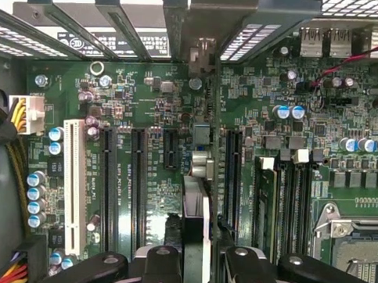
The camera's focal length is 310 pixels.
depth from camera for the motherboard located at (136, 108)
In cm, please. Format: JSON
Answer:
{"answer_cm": 20.0}
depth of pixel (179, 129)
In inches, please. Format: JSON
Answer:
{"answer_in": 8.0}
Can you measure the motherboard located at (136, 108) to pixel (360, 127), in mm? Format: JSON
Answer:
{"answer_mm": 149}
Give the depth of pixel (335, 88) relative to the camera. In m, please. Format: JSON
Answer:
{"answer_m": 0.201}
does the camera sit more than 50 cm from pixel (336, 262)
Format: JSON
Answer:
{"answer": false}
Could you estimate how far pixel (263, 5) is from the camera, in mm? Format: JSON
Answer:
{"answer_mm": 90}
